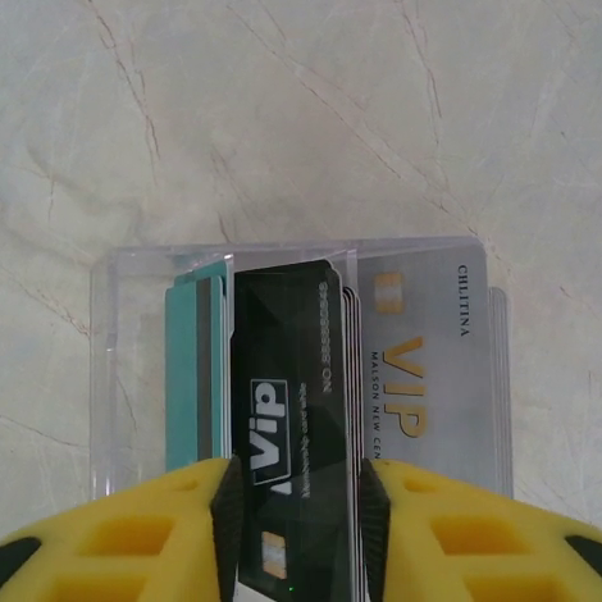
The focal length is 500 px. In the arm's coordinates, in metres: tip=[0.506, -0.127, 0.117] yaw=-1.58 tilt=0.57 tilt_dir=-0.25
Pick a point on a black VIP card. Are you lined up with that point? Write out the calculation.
Black VIP card: at (288, 432)
Spot straight below the gripper: (278, 444)
Error right in the image ≈ 0.003 m
Error up in the image ≈ 0.004 m
Image right, in the arm's axes = (cos(yaw), sin(yaw)) = (cos(-1.58), sin(-1.58)) = (-0.009, -1.000)
Image up, in the arm's axes = (-sin(yaw), cos(yaw)) = (1.000, -0.009)
Move = error right * image right + error up * image up = 0.003 * (-0.009, -1.000) + 0.004 * (1.000, -0.009) = (0.004, -0.003) m
Goal = tip + move = (0.506, -0.127) + (0.004, -0.003) = (0.510, -0.130) m
Length of the move = sqrt(0.004^2 + (-0.003)^2) = 0.005 m
Lined up (within 0.02 m)? 0.005 < 0.02, so yes
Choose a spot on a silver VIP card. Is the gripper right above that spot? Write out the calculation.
Silver VIP card: at (431, 409)
Spot straight below the gripper: (278, 444)
Error right in the image ≈ 0.039 m
Error up in the image ≈ 0.009 m
Image right, in the arm's axes = (cos(yaw), sin(yaw)) = (cos(-1.58), sin(-1.58)) = (-0.009, -1.000)
Image up, in the arm's axes = (-sin(yaw), cos(yaw)) = (1.000, -0.009)
Move = error right * image right + error up * image up = 0.039 * (-0.009, -1.000) + 0.009 * (1.000, -0.009) = (0.009, -0.039) m
Goal = tip + move = (0.506, -0.127) + (0.009, -0.039) = (0.515, -0.166) m
Length of the move = sqrt(0.009^2 + (-0.039)^2) = 0.040 m
Lined up (within 0.02 m)? 0.040 >= 0.02, so no
